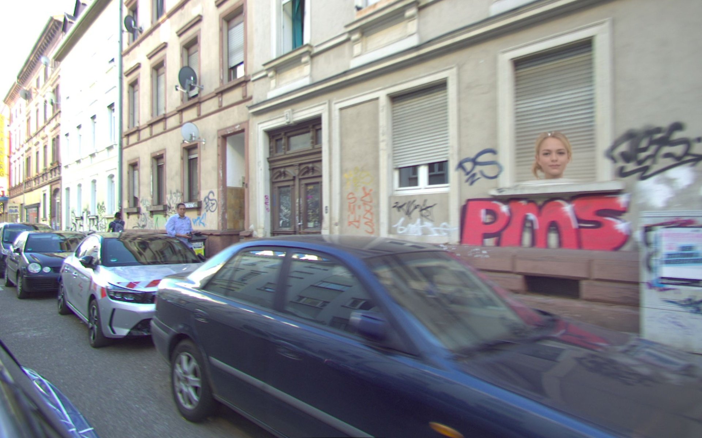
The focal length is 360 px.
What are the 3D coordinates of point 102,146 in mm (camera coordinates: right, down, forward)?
(-11877, -3413, 17854)

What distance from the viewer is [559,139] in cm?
550

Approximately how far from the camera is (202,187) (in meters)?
11.2

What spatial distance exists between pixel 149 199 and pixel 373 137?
10.6 meters

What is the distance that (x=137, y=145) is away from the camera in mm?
14742

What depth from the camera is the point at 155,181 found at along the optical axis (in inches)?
546

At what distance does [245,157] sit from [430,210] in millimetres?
6957

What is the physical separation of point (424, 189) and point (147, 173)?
11927 millimetres

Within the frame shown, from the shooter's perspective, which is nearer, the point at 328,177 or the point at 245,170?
the point at 328,177

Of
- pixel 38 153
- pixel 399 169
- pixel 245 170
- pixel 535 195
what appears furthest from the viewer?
pixel 38 153

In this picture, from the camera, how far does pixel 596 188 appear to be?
14.9 ft

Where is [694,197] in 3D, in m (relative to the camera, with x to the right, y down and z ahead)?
(3.85, -0.22, 4.03)

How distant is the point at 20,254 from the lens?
8.03 m

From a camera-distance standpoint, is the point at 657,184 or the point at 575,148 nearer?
the point at 657,184

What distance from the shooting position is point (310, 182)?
8337mm

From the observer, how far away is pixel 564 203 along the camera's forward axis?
15.9ft

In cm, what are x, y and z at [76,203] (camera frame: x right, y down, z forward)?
(-1541, -77, 2089)

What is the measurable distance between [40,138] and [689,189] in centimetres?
3704

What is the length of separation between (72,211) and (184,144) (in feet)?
47.0

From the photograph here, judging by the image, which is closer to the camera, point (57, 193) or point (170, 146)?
point (170, 146)

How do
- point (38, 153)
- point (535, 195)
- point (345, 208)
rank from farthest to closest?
point (38, 153), point (345, 208), point (535, 195)

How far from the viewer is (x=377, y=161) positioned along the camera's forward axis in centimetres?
688

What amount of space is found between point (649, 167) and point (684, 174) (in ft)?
1.06
